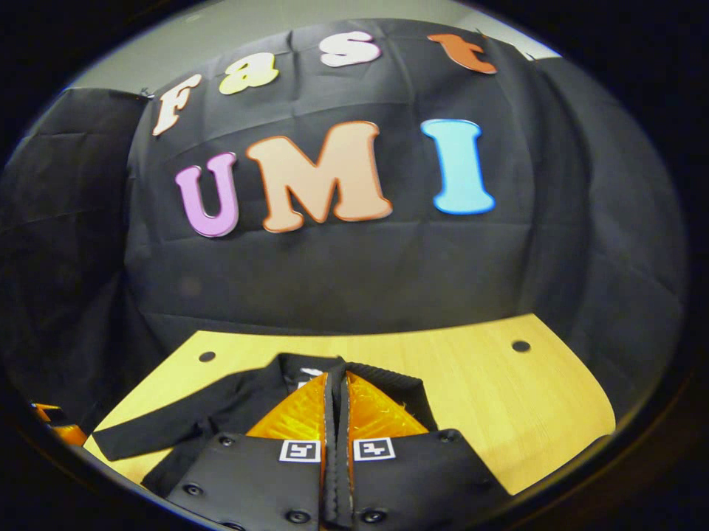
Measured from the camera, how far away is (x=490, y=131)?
1.580 feet

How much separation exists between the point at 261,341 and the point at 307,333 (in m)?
0.158

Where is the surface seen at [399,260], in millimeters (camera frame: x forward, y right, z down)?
(625, 117, -16)

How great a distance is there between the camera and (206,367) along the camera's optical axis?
475 millimetres

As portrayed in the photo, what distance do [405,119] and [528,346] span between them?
2.324 feet

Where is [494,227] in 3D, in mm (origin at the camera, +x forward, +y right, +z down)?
(553, 365, -120)

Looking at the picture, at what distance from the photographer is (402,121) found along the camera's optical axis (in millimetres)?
525

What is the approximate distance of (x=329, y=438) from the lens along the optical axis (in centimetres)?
6.9

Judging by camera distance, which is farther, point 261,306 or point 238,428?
point 261,306

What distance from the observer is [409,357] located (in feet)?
1.649

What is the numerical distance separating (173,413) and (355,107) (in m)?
0.917

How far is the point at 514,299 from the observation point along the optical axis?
58.6 centimetres

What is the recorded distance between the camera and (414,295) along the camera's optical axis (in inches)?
25.05

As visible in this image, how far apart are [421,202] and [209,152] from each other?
665 millimetres

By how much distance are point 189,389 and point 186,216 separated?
625 mm

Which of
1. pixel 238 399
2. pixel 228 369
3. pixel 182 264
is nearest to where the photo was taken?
pixel 238 399

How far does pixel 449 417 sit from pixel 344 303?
1.469ft

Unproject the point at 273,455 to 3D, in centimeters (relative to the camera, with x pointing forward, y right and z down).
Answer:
(5.1, -2.4, 6.8)

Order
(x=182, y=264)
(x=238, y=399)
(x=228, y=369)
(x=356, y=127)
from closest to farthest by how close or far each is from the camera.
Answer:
(x=238, y=399)
(x=228, y=369)
(x=356, y=127)
(x=182, y=264)

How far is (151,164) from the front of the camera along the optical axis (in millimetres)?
630

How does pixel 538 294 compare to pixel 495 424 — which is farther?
pixel 538 294

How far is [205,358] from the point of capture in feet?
1.684

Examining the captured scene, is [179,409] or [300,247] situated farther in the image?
[300,247]
